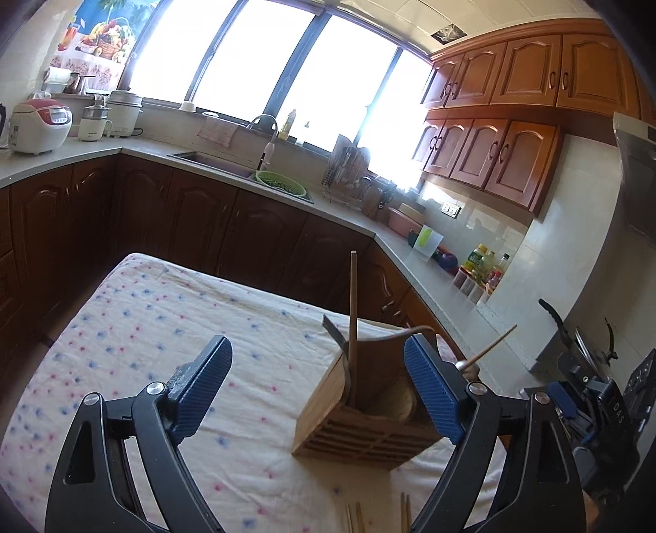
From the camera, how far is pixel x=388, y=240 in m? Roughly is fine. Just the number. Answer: 1.2
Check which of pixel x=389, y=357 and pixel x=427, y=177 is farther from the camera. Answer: pixel x=427, y=177
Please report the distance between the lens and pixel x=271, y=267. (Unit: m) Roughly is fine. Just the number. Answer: 1.3
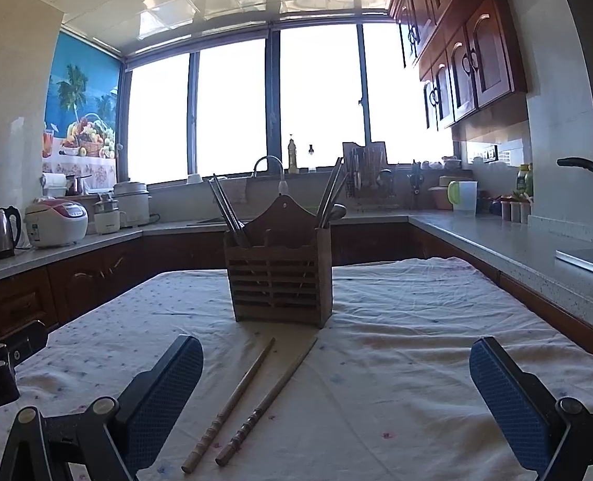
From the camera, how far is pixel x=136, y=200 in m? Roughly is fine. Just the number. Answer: 1.9
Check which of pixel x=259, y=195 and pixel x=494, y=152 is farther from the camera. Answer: pixel x=259, y=195
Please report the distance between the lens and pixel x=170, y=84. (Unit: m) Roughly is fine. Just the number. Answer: 2.3
